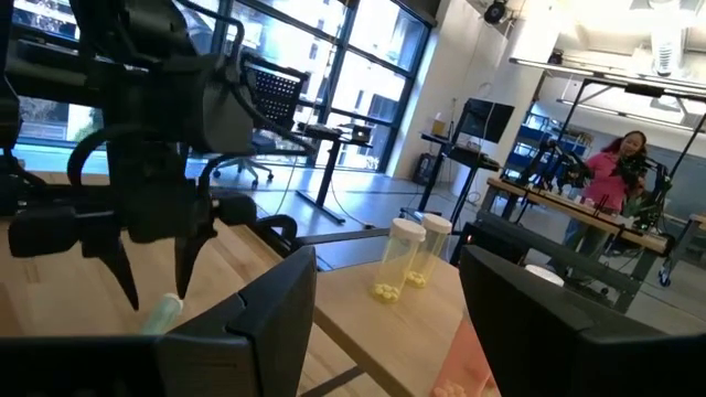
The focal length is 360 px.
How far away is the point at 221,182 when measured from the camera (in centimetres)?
332.1

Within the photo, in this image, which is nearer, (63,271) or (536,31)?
(63,271)

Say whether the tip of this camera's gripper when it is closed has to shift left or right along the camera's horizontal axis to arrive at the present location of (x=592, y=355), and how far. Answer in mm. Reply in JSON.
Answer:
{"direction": "right", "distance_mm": 25}

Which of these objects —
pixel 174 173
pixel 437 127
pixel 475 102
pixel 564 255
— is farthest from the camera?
pixel 437 127

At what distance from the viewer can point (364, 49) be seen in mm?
4436

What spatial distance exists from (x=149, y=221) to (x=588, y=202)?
123.27 inches

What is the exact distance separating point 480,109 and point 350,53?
6.194 feet

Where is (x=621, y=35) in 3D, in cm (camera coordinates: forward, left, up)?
(466.0, -343.8, 214.1)

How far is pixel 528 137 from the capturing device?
16.417 feet

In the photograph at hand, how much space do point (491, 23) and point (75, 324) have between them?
5635mm

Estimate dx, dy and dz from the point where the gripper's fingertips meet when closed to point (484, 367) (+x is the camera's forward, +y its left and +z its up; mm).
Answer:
(72, -53, -68)

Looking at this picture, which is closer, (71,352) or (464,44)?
(71,352)

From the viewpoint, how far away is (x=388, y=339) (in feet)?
0.77

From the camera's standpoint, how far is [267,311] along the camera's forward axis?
66 millimetres

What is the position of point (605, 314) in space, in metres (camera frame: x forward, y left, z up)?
(0.064, -0.044, -0.021)

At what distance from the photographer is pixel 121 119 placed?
0.31m

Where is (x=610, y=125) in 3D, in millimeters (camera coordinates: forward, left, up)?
(4331, -3056, 895)

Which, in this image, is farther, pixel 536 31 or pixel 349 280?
pixel 536 31

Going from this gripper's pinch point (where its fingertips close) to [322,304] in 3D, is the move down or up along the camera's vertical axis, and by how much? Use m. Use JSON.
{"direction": "down", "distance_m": 0.055}

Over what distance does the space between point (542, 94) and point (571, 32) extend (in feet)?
2.78

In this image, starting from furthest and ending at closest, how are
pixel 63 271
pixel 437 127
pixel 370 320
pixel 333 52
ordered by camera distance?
pixel 333 52 > pixel 437 127 > pixel 63 271 > pixel 370 320

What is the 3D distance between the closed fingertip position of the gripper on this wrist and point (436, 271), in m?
0.27

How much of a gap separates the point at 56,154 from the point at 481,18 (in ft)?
16.87

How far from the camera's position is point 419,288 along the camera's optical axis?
0.32 meters

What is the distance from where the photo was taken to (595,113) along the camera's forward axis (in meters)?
4.42

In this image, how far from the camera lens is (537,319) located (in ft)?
0.22

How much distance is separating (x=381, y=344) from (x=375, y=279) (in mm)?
69
